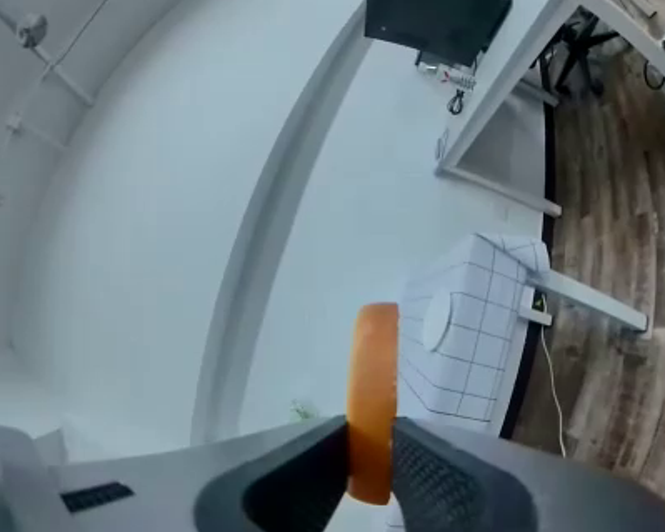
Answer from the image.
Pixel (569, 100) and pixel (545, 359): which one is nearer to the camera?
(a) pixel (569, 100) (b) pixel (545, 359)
(b)
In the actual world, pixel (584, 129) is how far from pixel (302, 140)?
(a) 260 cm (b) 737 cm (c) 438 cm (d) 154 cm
(d)
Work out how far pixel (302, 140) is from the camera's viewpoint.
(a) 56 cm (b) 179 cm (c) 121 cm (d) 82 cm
(c)
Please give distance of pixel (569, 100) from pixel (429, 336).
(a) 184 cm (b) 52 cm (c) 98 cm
(a)
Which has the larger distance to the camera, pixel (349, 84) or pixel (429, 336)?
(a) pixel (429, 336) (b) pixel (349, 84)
(b)
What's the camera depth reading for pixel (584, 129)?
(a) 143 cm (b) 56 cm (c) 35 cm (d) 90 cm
(d)
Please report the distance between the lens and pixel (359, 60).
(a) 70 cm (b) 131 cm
(b)
